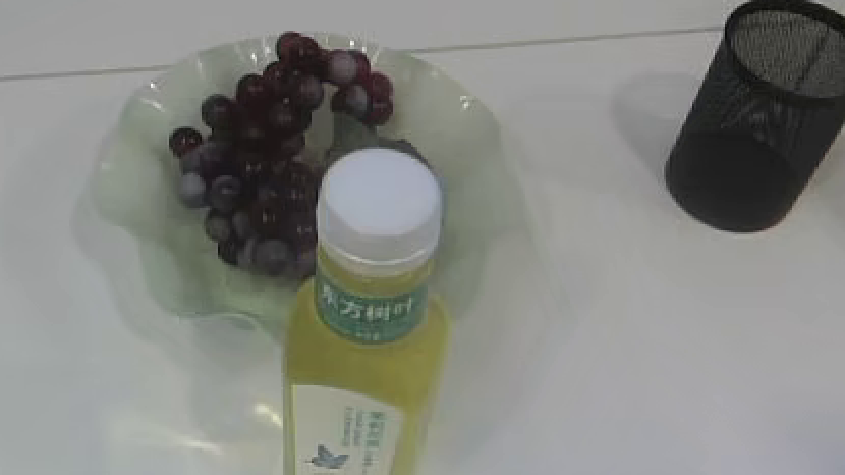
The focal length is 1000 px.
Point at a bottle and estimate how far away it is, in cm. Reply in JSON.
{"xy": [365, 329], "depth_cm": 34.8}
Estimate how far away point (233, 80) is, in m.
0.565
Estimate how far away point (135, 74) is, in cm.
62.6
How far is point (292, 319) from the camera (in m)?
0.374
